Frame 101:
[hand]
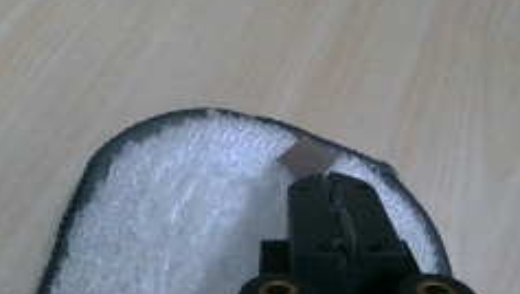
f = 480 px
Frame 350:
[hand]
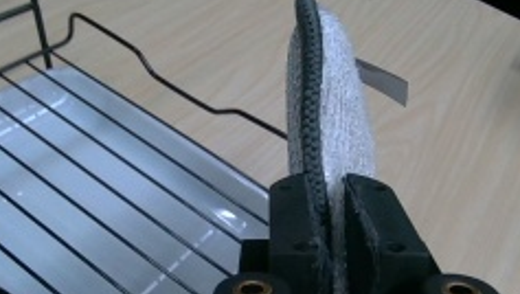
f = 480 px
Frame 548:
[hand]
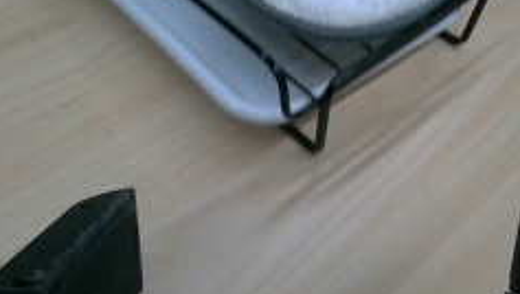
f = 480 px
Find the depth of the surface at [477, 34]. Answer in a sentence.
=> In camera coordinates, the surface at [477, 34] has a depth of 25.4 centimeters.
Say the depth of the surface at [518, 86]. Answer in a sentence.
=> Looking through the camera, the surface at [518, 86] is about 23.1 centimeters away.
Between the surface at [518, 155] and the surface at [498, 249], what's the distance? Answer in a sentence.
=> The distance separating the surface at [518, 155] and the surface at [498, 249] is roughly 5.1 centimeters.
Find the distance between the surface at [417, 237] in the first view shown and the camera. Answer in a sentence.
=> The distance between the lens and the surface at [417, 237] in the first view shown is 11.2 centimeters.
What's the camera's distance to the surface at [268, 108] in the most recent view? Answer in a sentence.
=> The estimated depth of the surface at [268, 108] in the most recent view from the camera is 17.9 centimeters.
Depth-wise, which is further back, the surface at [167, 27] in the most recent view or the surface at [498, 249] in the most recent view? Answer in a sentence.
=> Of the surface at [167, 27] in the most recent view and the surface at [498, 249] in the most recent view, the camera is farther from the surface at [167, 27] in the most recent view.
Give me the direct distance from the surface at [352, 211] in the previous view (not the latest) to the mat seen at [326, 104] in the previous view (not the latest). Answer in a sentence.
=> The surface at [352, 211] in the previous view (not the latest) and the mat seen at [326, 104] in the previous view (not the latest) are 4.3 centimeters apart.
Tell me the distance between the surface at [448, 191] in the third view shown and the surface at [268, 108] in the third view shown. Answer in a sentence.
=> A string stretched from the surface at [448, 191] in the third view shown to the surface at [268, 108] in the third view shown would measure 8.4 centimeters.
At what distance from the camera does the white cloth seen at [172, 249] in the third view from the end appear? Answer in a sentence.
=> The depth of the white cloth seen at [172, 249] in the third view from the end is 12.4 centimeters.
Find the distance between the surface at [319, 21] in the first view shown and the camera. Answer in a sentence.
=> The distance from the camera to the surface at [319, 21] in the first view shown is 17.0 centimeters.
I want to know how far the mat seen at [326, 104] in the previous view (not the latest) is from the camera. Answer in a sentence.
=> The camera sees the mat seen at [326, 104] in the previous view (not the latest) at a depth of 13.1 centimeters.
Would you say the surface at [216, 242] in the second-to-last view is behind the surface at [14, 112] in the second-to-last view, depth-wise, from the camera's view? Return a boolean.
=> False
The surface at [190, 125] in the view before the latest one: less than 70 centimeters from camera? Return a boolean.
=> True
